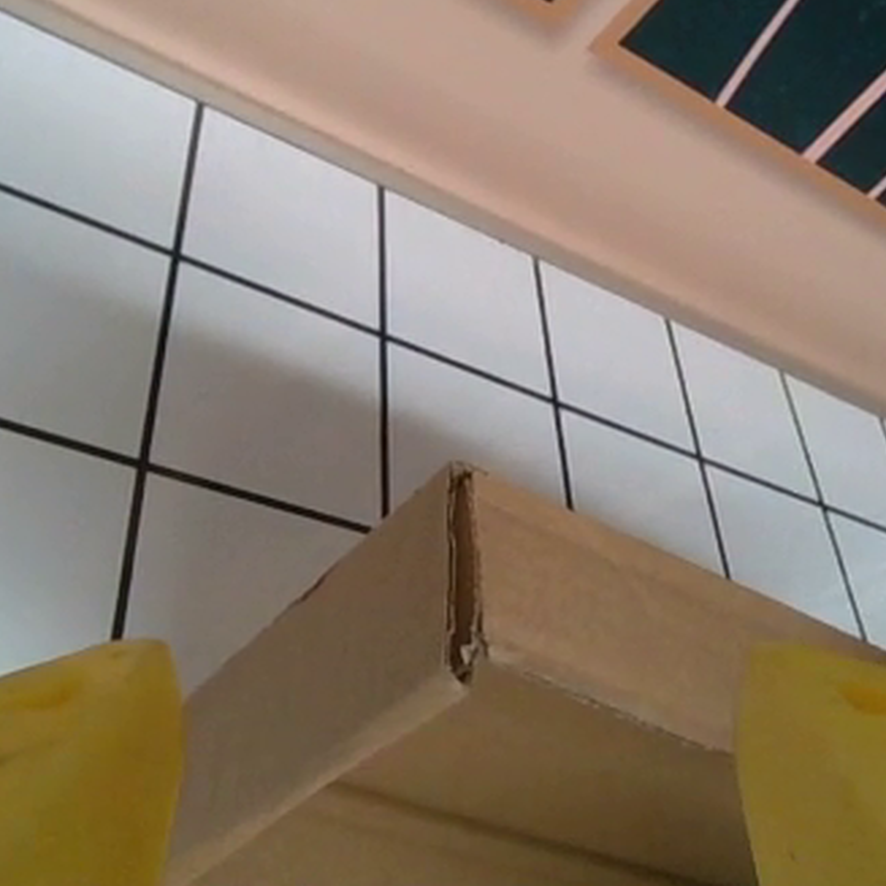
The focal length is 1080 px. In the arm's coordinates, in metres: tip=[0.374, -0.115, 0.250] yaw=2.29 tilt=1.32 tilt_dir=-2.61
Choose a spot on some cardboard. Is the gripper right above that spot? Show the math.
Cardboard: pixel (467, 746)
Where the gripper would land: below the image
Error right in the image ≈ 0.130 m
Error up in the image ≈ 0.087 m
Image right, in the arm's axes = (cos(yaw), sin(yaw)) = (cos(2.29), sin(2.29)) = (-0.659, 0.752)
Image up, in the arm's axes = (-sin(yaw), cos(yaw)) = (-0.752, -0.659)
Move = error right * image right + error up * image up = 0.130 * (-0.659, 0.752) + 0.087 * (-0.752, -0.659) = (-0.151, 0.040) m
New position = tip + move = (0.374, -0.115) + (-0.151, 0.040) = (0.223, -0.075) m
Distance to move = sqrt((-0.151)^2 + 0.040^2) = 0.156 m
Lined up (within 0.02 m)? 0.156 >= 0.02, so no
